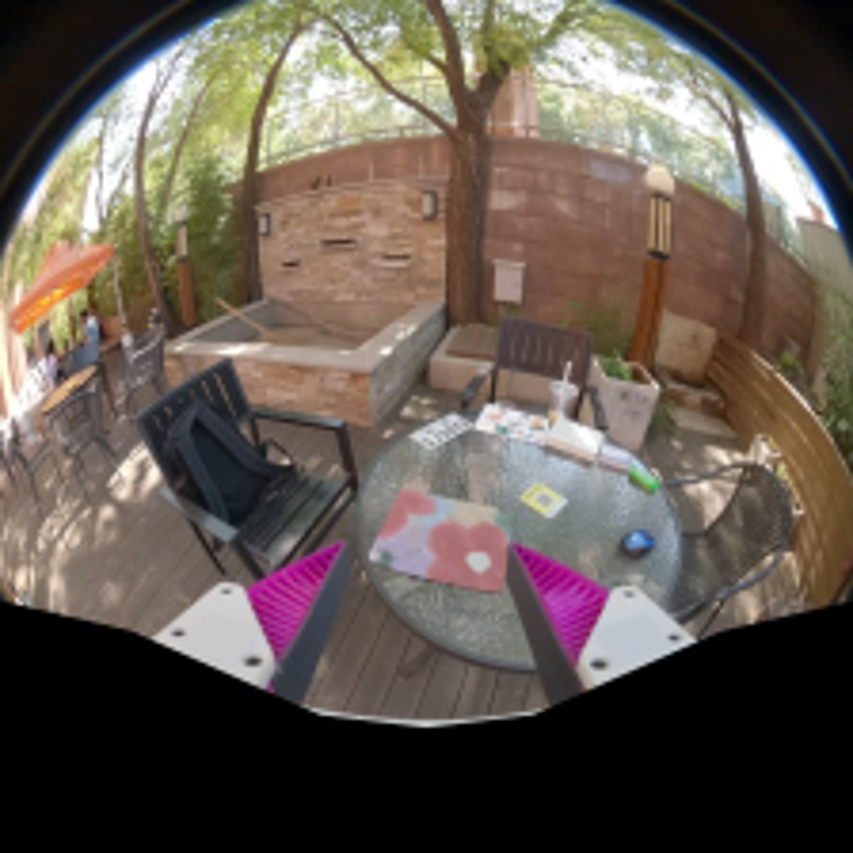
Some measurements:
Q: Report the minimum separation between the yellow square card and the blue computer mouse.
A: 16.5 cm.
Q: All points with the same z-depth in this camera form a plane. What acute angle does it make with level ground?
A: 57°.
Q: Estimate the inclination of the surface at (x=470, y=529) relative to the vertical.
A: 89°.
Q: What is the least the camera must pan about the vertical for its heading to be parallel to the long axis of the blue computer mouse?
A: 84°.
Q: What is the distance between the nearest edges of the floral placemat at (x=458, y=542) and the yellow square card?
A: 7.4 cm.
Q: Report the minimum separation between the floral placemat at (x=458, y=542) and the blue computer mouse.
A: 24.7 cm.
